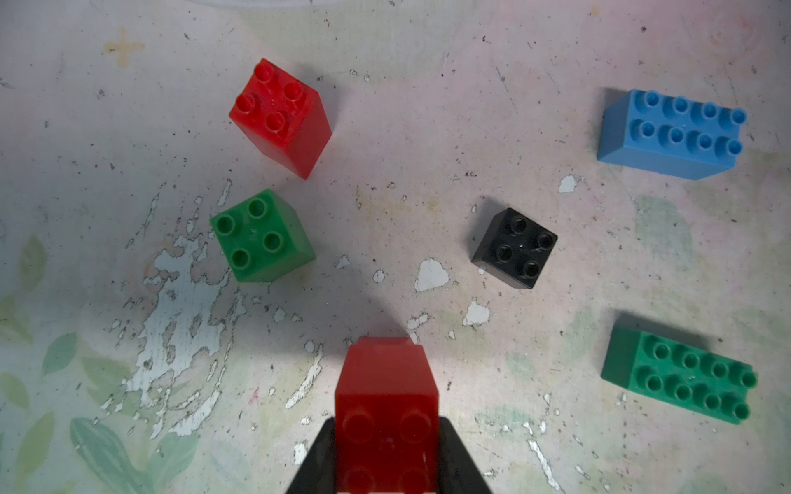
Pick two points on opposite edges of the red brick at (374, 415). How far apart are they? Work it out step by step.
True span ≈ 3.1 cm
Edges: (335, 415), (438, 415)
Span in pixels = 438 - 335 = 103 px
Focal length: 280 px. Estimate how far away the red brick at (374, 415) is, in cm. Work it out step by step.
Depth = focal length × true span / span in pixels = 280 × 3.1 / 103 = 8.4 cm
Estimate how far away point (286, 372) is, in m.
0.165
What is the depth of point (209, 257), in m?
0.167
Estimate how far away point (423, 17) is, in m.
0.173
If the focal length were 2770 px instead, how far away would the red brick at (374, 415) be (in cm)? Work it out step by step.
Depth = focal length × true span / span in pixels = 2770 × 3.1 / 103 = 83.4 cm
